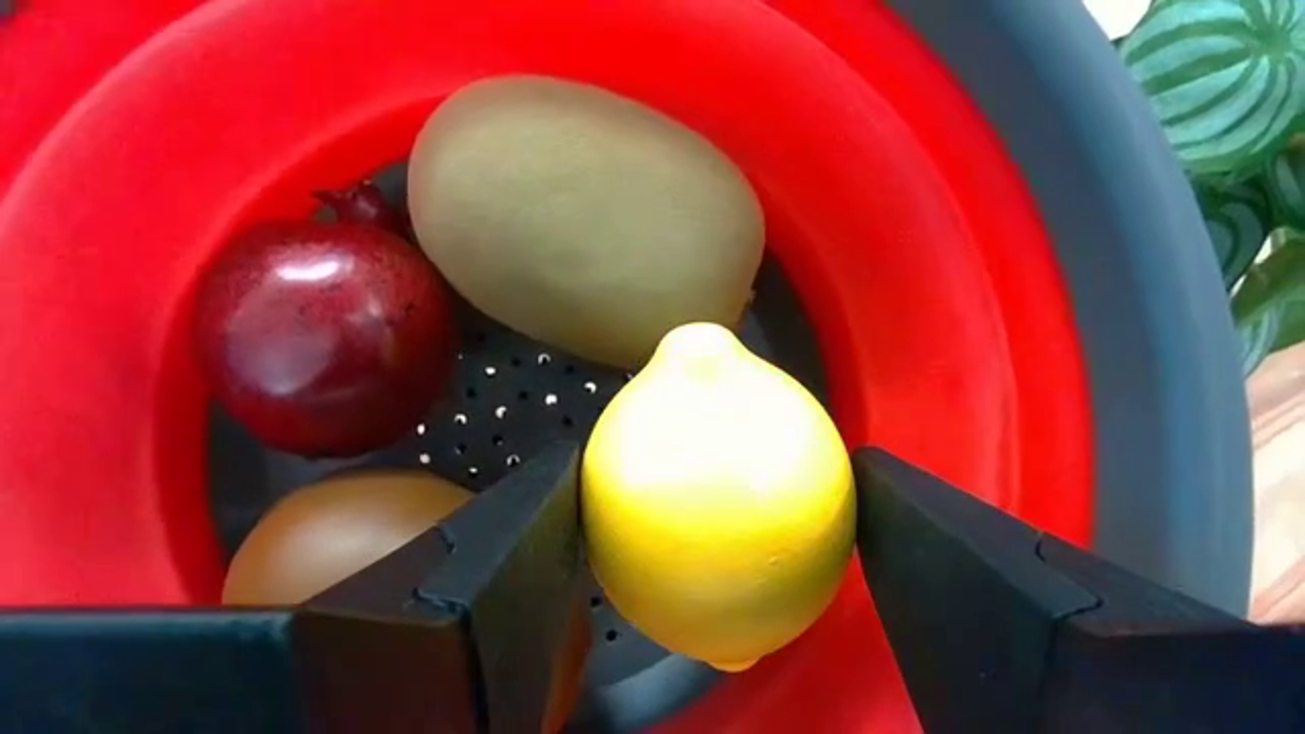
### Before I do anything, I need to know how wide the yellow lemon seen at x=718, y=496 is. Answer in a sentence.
The physical width of the yellow lemon seen at x=718, y=496 comes out to 4 centimeters.

